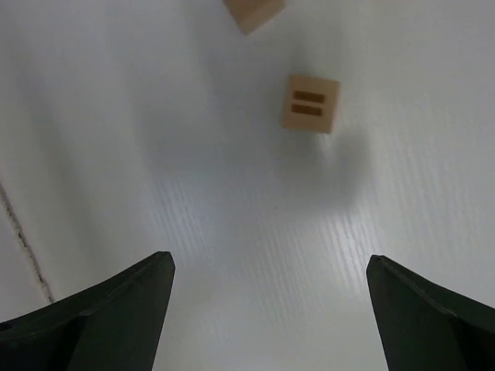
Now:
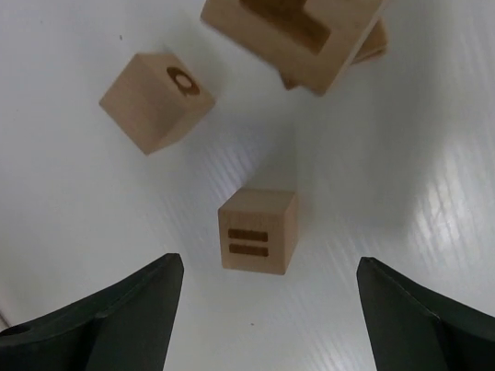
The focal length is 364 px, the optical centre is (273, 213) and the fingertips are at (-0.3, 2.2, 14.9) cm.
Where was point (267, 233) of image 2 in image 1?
[324, 95]
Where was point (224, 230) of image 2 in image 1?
[290, 92]
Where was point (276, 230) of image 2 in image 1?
[331, 95]
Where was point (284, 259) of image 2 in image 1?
[332, 120]
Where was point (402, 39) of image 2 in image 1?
out of view
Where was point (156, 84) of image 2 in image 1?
out of view
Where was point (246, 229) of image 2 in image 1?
[308, 91]
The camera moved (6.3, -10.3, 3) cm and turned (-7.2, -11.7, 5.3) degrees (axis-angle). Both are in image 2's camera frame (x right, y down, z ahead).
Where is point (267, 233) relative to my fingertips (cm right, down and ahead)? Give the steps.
In image 1: (324, 95)
Lens distortion: small
Corrected for the turn = (324, 95) rotated by (7.2, 11.7, -5.3) degrees = (393, 26)
Shift in y = 26 - 233 = -207 px
Pixels from centre = 26 - 213 = -187 px
Depth = (focal length * move down - pixels from centre * move ahead) / shift = (364 * (-10.3) - (-187) * 3) / (-207) = (-3749.2 - (-561)) / (-207) = -3188.2 / (-207) = 15.4 cm
Right of the camera = (x - centre x) * depth / focal length = (267 - 273) * 15.4 / 364 = -0.3 cm
Down from the camera = (y - centre y) * depth / focal length = (233 - 213) * 15.4 / 364 = 0.8 cm
Offset = (right, down, depth) - fingertips = (-0.3, 0.8, 15.4) - (-0.3, 2.2, 14.9) = (0.0, -1.4, 0.5) cm
Between the fingers? maybe
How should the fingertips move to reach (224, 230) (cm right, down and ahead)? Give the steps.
In image 1: (290, 92)
Lens distortion: small
Corrected for the turn = (290, 92) rotated by (7.2, 11.7, -5.3) degrees = (355, 29)
Shift in y = 29 - 230 = -201 px
Pixels from centre = 29 - 213 = -184 px
Depth = (focal length * move down - pixels from centre * move ahead) / shift = (364 * (-10.3) - (-184) * 3) / (-201) = (-3749.2 - (-552)) / (-201) = -3197.2 / (-201) = 15.9 cm
Right of the camera = (x - centre x) * depth / focal length = (224 - 273) * 15.9 / 364 = -2.1 cm
Down from the camera = (y - centre y) * depth / focal length = (230 - 213) * 15.9 / 364 = 0.7 cm
Offset = (right, down, depth) - fingertips = (-2.1, 0.7, 15.9) - (-0.3, 2.2, 14.9) = (-1.8, -1.5, 1.0) cm
Between the fingers? no
